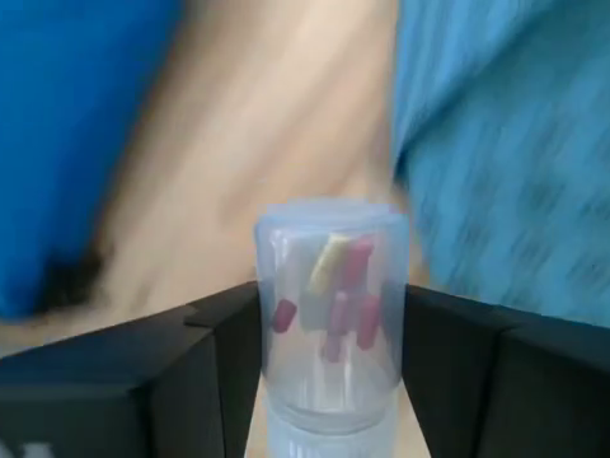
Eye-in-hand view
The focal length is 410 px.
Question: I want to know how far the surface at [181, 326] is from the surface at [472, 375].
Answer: 4.9 cm

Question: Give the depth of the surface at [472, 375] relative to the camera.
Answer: 7.1 cm

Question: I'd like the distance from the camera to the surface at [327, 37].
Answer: 17.8 cm

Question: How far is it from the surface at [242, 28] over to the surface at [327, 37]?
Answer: 4.1 cm

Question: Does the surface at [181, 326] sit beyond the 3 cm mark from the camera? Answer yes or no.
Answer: yes

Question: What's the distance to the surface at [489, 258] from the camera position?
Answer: 14.6 cm

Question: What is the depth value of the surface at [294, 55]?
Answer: 18.1 cm

